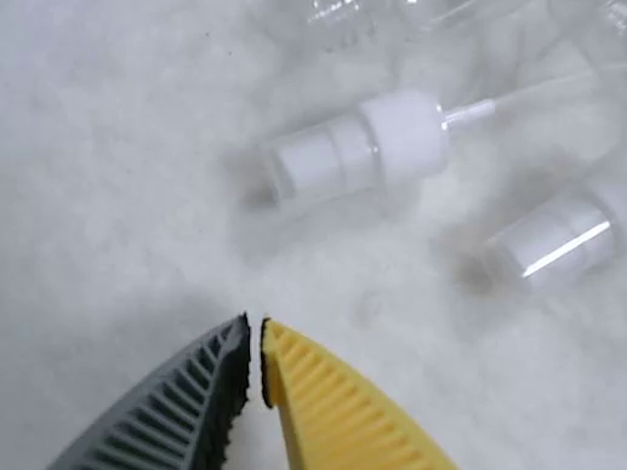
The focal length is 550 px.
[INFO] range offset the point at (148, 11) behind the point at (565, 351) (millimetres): 24
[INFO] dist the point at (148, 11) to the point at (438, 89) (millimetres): 91
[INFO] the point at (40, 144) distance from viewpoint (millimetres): 161
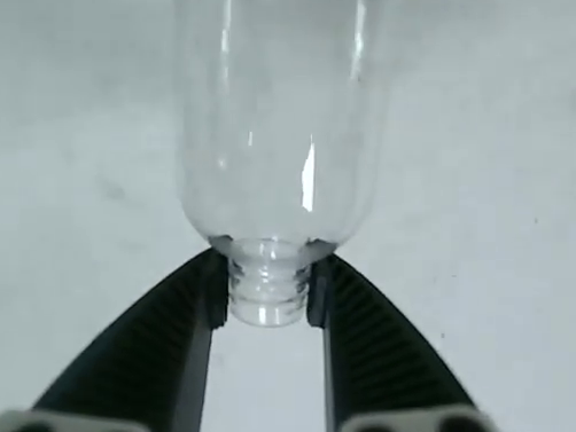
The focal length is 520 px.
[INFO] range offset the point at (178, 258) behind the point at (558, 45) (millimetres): 58
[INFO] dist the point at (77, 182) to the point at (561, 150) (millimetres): 189
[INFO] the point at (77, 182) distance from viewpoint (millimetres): 215
